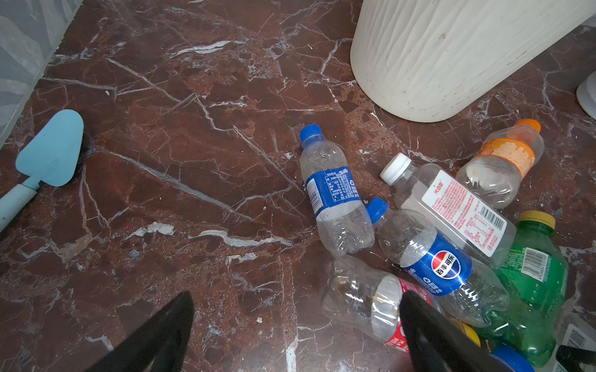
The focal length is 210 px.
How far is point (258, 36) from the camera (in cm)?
36.6
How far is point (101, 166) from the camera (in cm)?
27.3
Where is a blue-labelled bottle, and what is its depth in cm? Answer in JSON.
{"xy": [346, 230], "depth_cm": 21.2}
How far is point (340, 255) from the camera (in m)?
0.219
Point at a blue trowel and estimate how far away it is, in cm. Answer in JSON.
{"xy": [52, 159], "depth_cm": 25.9}
